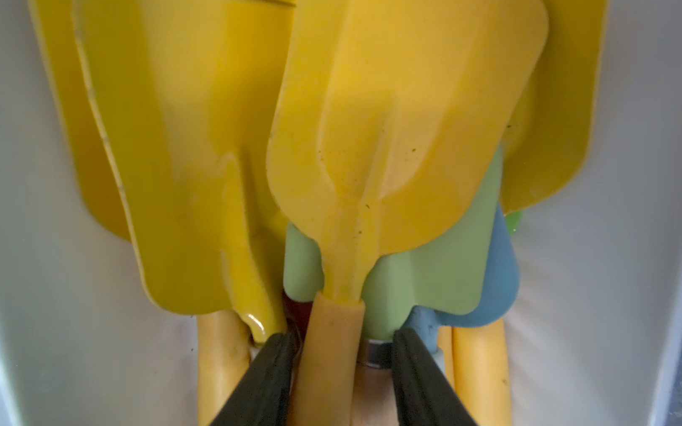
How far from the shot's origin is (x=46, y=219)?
6.2 centimetres

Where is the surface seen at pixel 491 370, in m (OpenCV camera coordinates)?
(0.061, 0.060, 0.119)

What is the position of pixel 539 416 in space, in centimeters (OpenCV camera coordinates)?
(8.6, 8.2, 12.8)

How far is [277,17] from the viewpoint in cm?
7.6

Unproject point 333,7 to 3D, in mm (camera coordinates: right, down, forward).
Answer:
(-2, -51, 72)

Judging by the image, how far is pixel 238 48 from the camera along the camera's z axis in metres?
0.074

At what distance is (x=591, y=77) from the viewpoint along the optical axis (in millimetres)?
81

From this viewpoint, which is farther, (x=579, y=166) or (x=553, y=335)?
(x=553, y=335)

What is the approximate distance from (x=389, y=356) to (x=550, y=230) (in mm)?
79

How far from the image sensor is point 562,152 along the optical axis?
93mm

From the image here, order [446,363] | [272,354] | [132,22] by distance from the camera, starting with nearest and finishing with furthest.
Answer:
1. [132,22]
2. [272,354]
3. [446,363]

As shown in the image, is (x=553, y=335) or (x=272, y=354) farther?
(x=553, y=335)

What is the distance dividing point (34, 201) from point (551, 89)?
139 mm

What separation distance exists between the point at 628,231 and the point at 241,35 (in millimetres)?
126

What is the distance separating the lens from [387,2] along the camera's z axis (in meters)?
0.072

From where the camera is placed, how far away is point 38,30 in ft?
0.195

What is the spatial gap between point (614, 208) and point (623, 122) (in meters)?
0.025

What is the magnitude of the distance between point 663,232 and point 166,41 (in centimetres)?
14.0

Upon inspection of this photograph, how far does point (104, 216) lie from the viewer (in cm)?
7.5

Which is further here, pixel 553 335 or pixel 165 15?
pixel 553 335

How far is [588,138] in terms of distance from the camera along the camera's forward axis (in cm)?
8.7

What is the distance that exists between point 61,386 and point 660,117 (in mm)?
159

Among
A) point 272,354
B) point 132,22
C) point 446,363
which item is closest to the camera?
point 132,22
